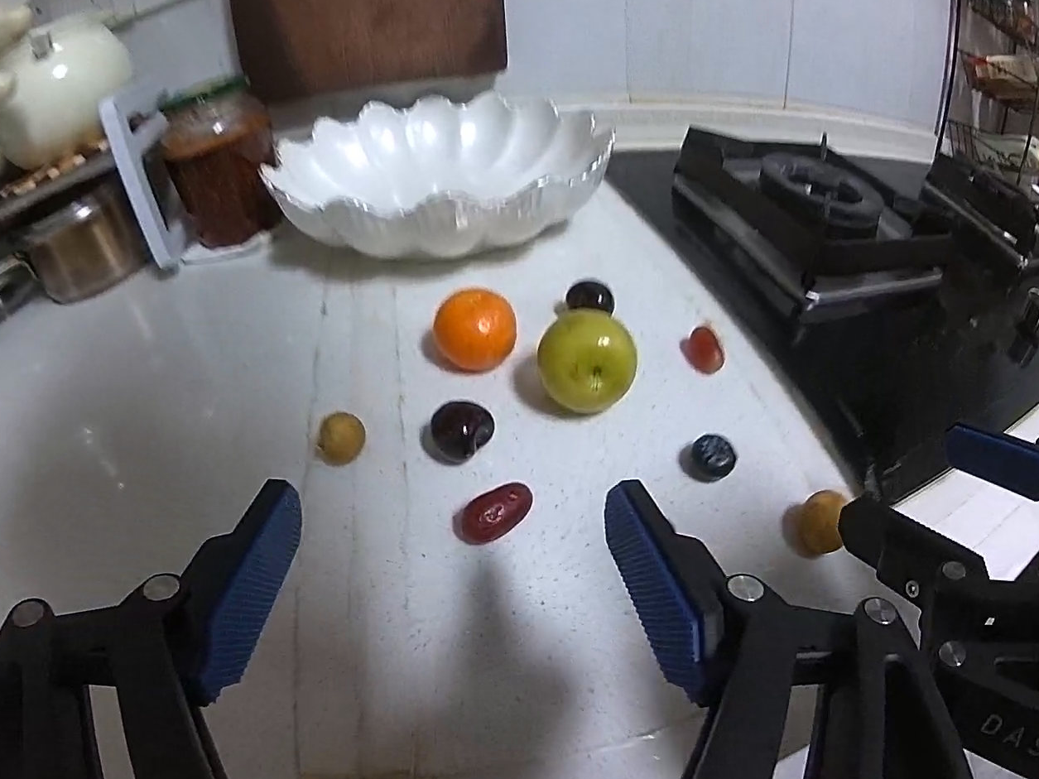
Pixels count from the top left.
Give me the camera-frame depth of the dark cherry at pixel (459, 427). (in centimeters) 22.2 centimeters
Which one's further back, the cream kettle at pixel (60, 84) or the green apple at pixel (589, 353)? The cream kettle
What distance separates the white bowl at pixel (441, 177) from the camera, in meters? 0.471 meters
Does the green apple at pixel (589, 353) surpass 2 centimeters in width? Yes
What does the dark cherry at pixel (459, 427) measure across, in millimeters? 29 millimeters
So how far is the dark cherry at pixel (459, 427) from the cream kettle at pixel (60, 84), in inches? 17.2 inches
